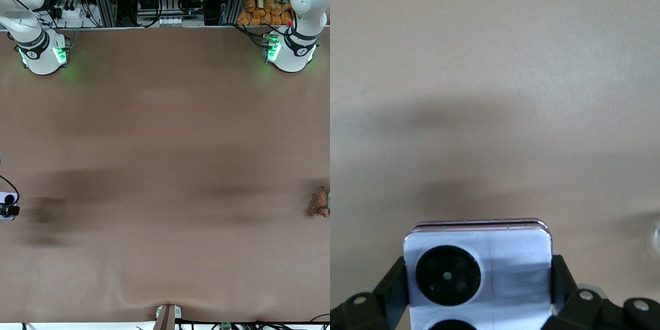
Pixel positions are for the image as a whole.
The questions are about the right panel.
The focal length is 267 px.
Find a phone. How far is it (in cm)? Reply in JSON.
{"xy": [478, 271], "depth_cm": 12.9}
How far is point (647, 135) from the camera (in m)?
0.265
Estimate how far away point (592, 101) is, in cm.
25.7
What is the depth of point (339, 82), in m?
0.255
